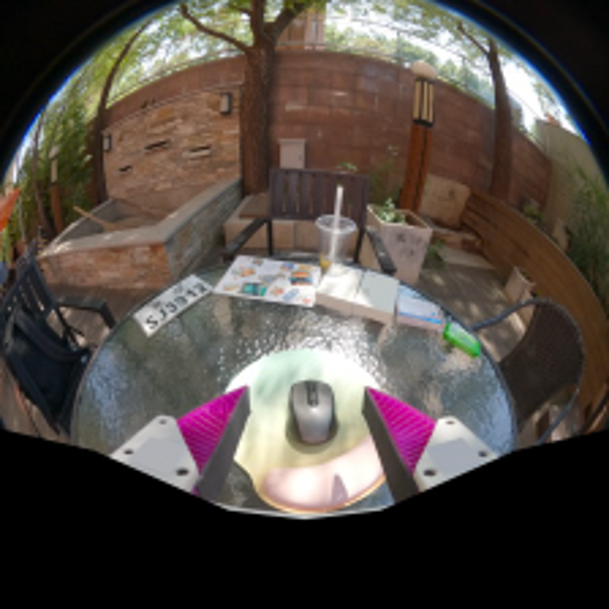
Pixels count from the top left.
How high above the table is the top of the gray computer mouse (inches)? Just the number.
1.5
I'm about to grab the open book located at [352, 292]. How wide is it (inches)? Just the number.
5.7
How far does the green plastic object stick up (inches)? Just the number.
0.8
